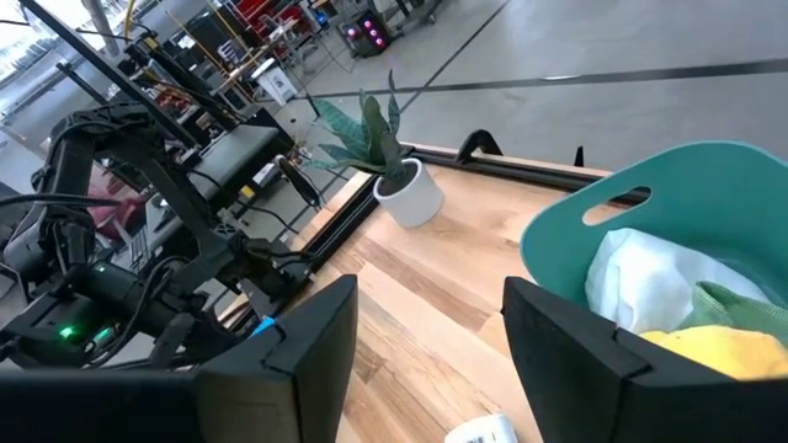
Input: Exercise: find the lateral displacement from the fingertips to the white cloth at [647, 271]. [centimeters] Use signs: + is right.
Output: 19.1
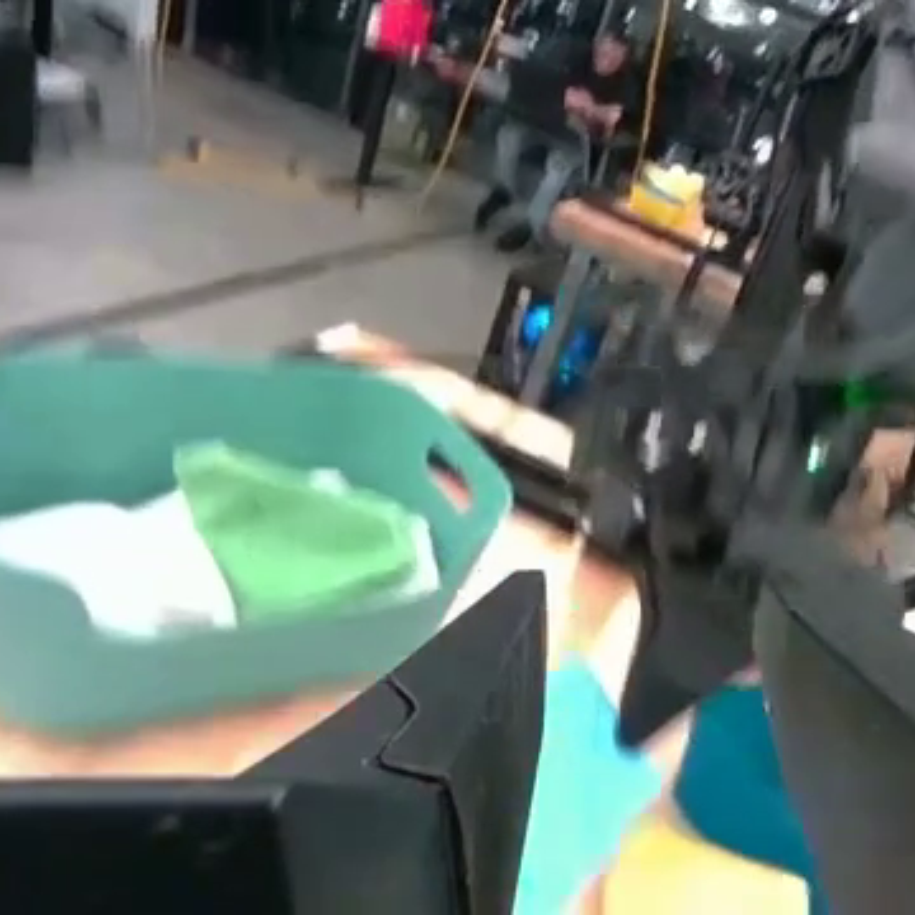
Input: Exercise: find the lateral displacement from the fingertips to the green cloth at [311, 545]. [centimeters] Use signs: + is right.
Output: -16.4
